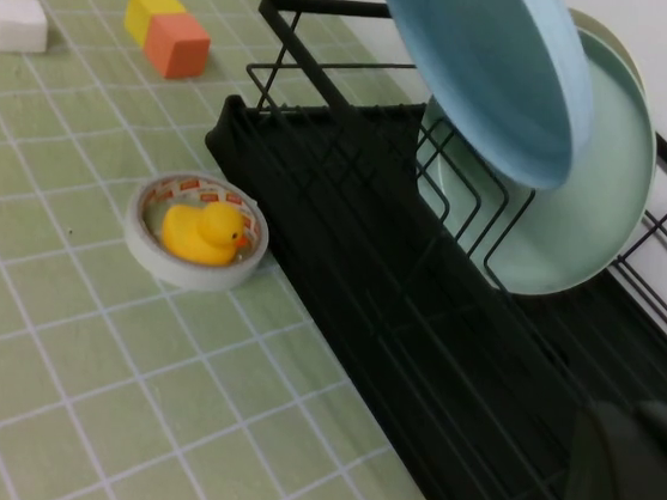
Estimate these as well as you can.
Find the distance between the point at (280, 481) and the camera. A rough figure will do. 0.40 meters
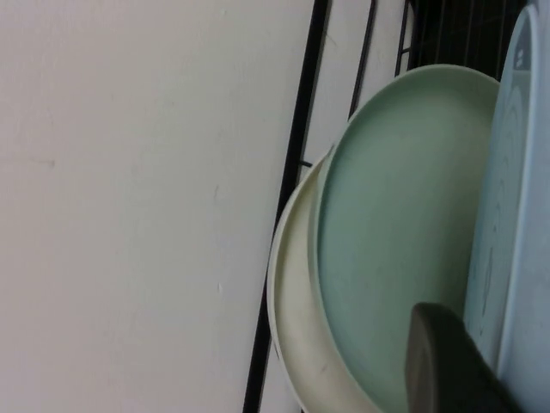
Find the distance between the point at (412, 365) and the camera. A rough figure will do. 0.11 meters
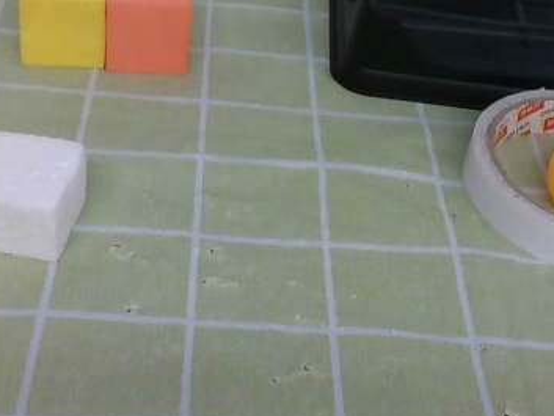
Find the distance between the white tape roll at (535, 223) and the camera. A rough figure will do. 0.35 meters
